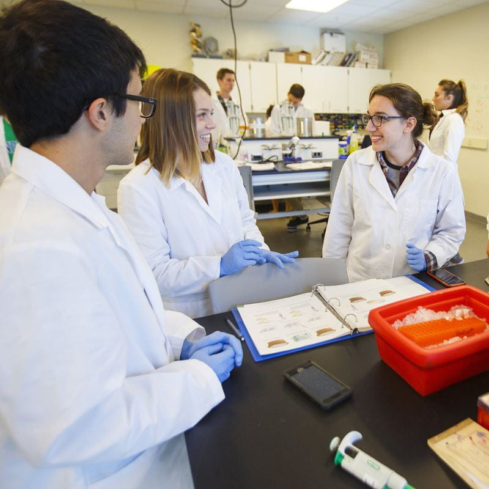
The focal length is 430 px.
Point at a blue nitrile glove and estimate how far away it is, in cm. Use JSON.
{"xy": [213, 341], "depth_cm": 89.2}
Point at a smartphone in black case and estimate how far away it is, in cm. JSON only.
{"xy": [318, 384], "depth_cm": 80.9}
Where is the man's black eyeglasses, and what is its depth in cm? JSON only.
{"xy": [142, 103], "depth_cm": 88.7}
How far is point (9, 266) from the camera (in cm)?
59.5
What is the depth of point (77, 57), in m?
0.686
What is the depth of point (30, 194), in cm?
66.8
